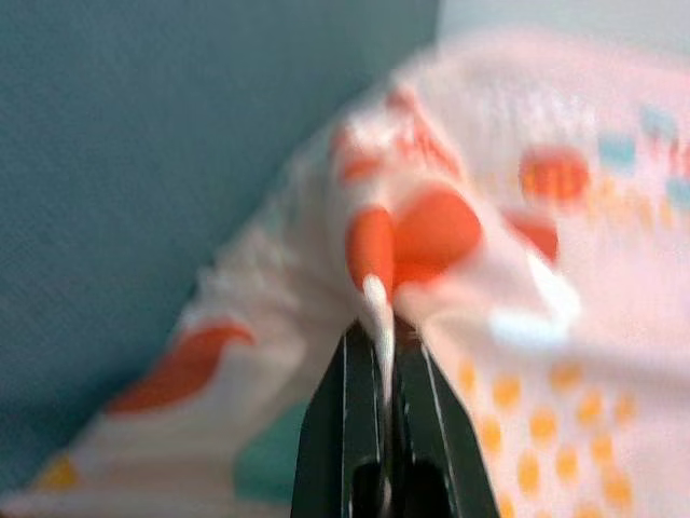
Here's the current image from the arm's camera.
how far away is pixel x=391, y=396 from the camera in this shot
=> 8.0 centimetres
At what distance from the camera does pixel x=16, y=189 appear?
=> 11.2 centimetres
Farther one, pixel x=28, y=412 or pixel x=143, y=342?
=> Pixel x=143, y=342
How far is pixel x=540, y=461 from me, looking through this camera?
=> 10.9 centimetres
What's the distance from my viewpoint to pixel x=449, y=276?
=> 11.8 centimetres
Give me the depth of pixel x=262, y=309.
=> 13.6 centimetres
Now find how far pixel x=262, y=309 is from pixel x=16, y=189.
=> 7.2 centimetres
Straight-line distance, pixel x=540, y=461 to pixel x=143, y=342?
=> 13.0 centimetres
